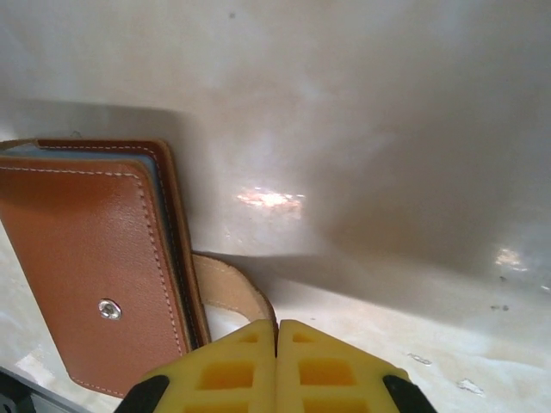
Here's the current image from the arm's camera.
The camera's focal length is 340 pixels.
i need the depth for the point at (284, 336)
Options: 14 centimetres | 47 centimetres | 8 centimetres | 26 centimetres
8 centimetres
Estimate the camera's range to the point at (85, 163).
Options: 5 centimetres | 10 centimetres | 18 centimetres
10 centimetres
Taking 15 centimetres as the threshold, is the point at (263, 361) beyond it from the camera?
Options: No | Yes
No
